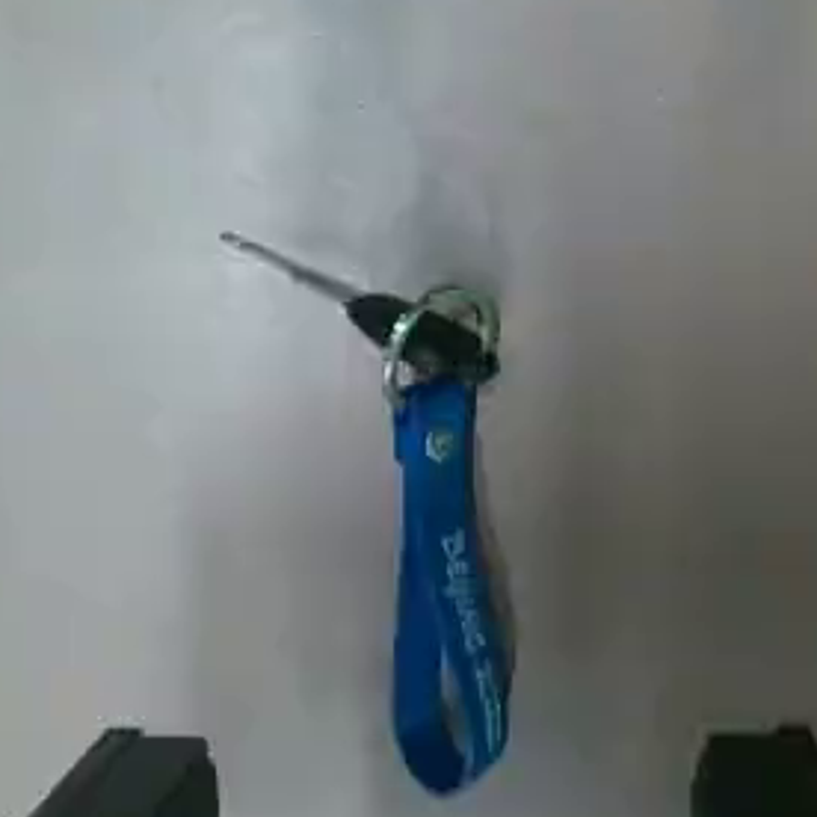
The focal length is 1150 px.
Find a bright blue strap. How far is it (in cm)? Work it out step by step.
Location: (448, 634)
Edge pixels: (451, 377), (451, 791)
Size in the image = 791 - 377 = 414 px
Actual size ≈ 9.4 cm
Depth = focal length * actual size / size in the image = 1150 * 9.4 / 414 = 26.1 cm
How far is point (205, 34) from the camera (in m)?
0.25
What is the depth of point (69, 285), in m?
0.25
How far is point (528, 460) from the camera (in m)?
0.26
